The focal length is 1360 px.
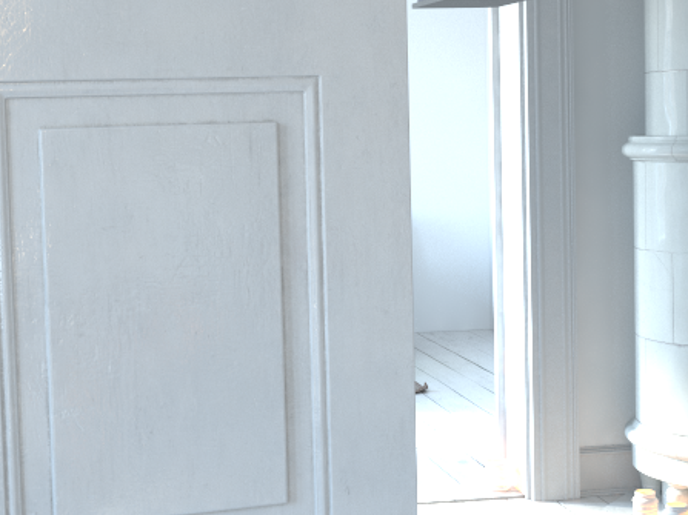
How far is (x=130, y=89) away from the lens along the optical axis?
1650 mm

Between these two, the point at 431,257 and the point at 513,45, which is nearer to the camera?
the point at 513,45

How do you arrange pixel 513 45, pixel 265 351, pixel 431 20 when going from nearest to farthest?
pixel 265 351, pixel 513 45, pixel 431 20

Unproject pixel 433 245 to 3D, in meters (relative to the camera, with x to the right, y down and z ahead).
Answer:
(0.59, -0.08, 9.21)

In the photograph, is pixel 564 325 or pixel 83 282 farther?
pixel 564 325

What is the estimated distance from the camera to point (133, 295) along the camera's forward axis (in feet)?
5.48

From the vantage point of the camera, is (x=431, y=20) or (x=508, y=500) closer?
(x=508, y=500)

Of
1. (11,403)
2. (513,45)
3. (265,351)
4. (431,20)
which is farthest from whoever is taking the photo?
(431,20)

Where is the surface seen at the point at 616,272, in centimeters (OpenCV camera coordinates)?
(101, 6, 522)

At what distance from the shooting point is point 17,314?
1.63m

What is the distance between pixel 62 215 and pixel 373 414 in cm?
49

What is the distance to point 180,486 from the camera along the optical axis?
1714 mm

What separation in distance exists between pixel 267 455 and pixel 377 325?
222 mm

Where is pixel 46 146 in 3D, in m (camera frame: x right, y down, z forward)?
(-0.36, -0.13, 1.61)

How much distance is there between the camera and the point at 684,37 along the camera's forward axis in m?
4.75

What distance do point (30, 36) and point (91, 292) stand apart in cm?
32

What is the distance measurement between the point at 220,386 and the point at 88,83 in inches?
16.3

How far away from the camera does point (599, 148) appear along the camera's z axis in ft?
16.9

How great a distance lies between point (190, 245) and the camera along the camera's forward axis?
1692 millimetres

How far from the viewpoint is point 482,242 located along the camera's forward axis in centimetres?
929

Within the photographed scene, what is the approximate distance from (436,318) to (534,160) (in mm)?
4276

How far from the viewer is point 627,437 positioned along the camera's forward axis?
5.07 m

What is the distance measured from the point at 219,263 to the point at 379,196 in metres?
0.23
